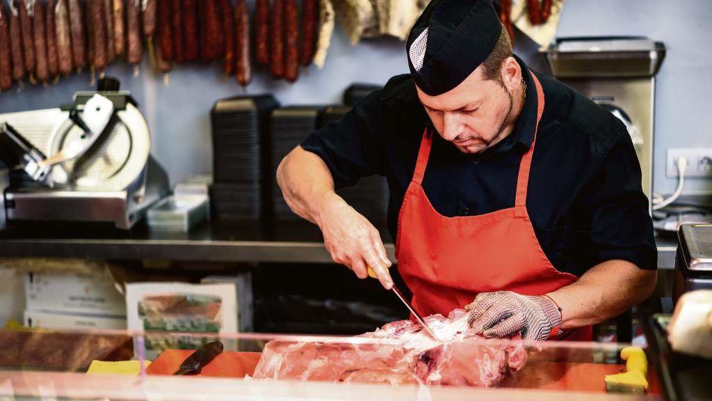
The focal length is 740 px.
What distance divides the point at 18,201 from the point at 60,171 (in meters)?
0.28

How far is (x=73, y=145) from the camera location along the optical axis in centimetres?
340

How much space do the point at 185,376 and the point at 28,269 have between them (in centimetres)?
253

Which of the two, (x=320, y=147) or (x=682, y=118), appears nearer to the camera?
(x=320, y=147)

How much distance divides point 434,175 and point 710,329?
1160mm

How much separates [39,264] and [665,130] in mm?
3230

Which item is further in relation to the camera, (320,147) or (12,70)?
(12,70)

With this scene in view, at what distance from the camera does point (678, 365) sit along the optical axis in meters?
1.11

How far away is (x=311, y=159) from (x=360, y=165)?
17 centimetres

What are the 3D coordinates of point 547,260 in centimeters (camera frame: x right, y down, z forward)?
(53, 17, 205)

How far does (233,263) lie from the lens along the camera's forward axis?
3.61 metres

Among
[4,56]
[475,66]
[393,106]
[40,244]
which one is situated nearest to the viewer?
[475,66]

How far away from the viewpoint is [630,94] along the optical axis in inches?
135

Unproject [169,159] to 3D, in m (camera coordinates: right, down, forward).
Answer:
(-1.09, -0.24, 4.33)

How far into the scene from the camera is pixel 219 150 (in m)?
3.76

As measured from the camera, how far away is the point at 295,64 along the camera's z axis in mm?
3865

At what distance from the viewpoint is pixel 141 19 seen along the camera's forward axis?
13.0 feet

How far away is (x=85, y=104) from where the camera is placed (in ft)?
11.2

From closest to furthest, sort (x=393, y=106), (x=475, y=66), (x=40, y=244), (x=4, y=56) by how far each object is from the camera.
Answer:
(x=475, y=66) < (x=393, y=106) < (x=40, y=244) < (x=4, y=56)

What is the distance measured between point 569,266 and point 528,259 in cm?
17

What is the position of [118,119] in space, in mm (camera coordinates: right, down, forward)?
(-1134, -387, 3535)

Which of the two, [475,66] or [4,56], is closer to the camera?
[475,66]

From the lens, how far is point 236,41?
3.92 m
